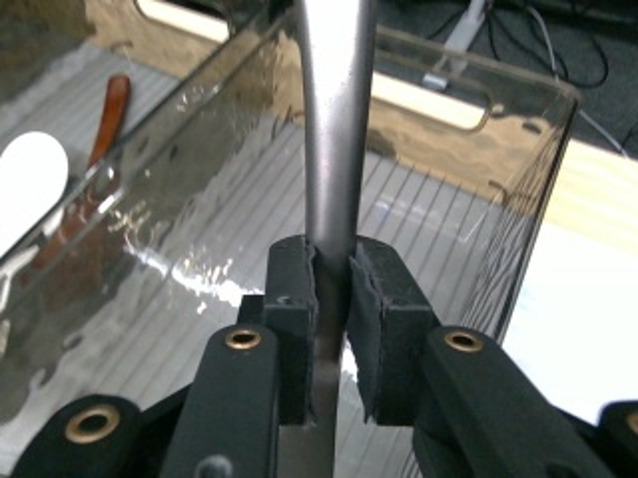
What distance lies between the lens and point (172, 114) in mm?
200

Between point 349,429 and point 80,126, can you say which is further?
point 80,126

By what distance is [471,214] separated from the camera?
0.265 metres

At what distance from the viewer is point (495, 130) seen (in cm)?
24.6

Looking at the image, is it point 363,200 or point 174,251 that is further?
point 363,200

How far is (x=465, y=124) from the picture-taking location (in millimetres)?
253

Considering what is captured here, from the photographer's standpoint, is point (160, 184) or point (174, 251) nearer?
point (160, 184)

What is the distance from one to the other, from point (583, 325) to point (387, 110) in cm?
15.9

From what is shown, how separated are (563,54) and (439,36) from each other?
14.84 inches

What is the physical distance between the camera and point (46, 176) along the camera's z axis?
24.6 centimetres

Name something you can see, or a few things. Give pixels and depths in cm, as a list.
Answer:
- metal utensil handle (333, 128): 8.4 cm

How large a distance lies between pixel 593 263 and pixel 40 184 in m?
0.320

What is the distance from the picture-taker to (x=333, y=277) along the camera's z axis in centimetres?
9.5

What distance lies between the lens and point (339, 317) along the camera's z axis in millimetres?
96

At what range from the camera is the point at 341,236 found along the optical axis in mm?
93

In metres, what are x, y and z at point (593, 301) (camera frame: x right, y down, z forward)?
(0.144, 0.033, 0.240)

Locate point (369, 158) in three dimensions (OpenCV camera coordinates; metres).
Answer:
(0.032, -0.052, 0.284)

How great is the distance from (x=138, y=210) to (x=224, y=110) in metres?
0.073
